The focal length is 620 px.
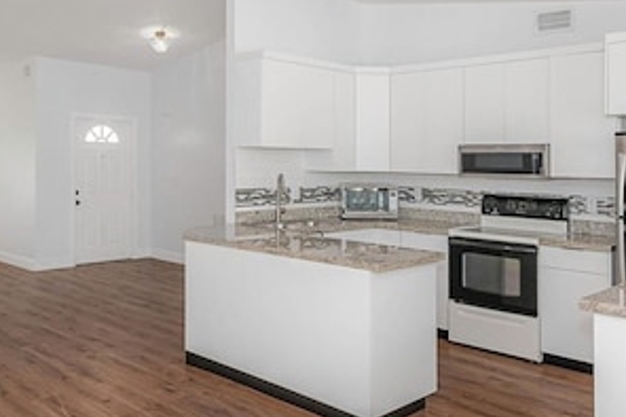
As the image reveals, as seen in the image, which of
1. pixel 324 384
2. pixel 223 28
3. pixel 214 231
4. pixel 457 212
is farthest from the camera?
pixel 223 28

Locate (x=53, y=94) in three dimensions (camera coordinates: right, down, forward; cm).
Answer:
(-348, -154, 802)

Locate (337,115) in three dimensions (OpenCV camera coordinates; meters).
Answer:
(0.19, -0.82, 5.41)

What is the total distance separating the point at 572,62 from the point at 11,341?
4863mm

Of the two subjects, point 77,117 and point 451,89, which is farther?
point 77,117

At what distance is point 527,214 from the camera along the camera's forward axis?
17.1 ft

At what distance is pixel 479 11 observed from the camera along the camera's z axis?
5.64m

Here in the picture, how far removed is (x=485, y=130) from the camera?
5.14 metres

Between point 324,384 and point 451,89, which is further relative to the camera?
point 451,89

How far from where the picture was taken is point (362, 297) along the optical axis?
343 centimetres

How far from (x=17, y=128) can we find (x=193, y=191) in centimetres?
260

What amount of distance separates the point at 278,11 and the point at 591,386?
3.60 metres

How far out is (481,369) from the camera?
4532mm

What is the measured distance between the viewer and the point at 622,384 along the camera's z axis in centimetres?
243

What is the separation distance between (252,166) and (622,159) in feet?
8.74

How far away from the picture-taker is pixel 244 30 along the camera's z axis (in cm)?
488

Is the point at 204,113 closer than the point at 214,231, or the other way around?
the point at 214,231

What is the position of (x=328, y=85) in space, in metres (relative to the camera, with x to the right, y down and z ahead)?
(0.12, -1.06, 5.30)

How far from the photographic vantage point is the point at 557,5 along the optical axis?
207 inches

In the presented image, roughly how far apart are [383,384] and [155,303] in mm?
3490

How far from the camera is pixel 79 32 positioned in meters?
7.08

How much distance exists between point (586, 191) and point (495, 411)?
2.10m

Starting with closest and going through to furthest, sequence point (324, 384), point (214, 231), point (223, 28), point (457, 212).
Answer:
point (324, 384) < point (214, 231) < point (457, 212) < point (223, 28)
